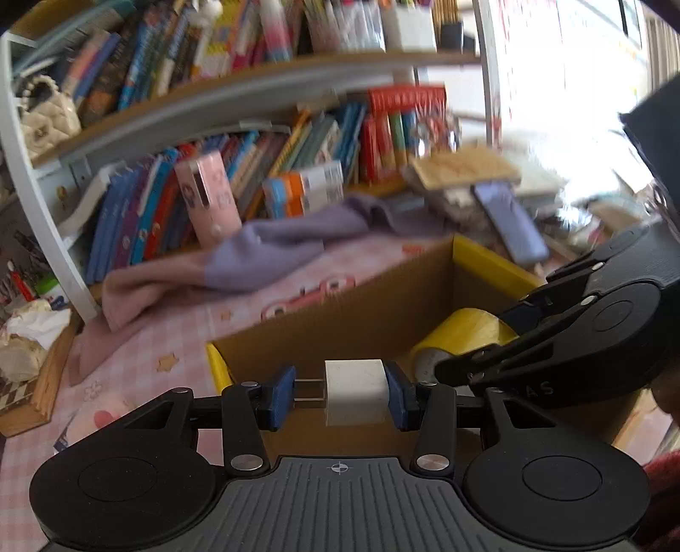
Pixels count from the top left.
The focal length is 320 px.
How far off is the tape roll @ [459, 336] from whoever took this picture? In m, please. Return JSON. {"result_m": 0.188}
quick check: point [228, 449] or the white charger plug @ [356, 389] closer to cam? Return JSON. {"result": "point [228, 449]"}
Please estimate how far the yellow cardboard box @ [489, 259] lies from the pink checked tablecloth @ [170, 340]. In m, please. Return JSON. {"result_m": 0.419}
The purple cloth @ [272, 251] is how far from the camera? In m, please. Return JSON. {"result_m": 0.475}
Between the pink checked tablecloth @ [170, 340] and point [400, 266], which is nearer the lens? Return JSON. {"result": "point [400, 266]"}
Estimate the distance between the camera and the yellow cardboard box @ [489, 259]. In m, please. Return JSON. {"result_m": 0.257}
